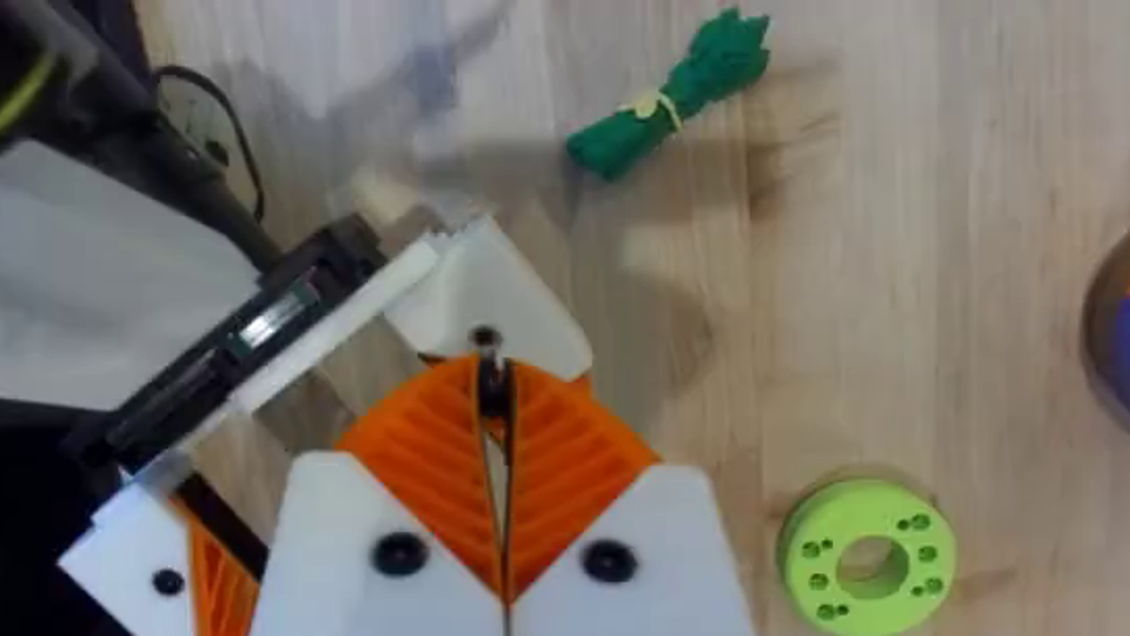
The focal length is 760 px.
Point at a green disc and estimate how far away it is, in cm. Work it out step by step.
Location: (865, 605)
Endpoints: (779, 558), (954, 558)
Size in the image = 954 − 779 = 175 px
Real size ≈ 9.0 cm
Distance = focal length × real size ÷ size in the image = 760 × 9.0 ÷ 175 = 39.1 cm
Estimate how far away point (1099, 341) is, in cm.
37.2
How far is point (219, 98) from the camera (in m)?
0.38
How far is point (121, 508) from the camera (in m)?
0.23
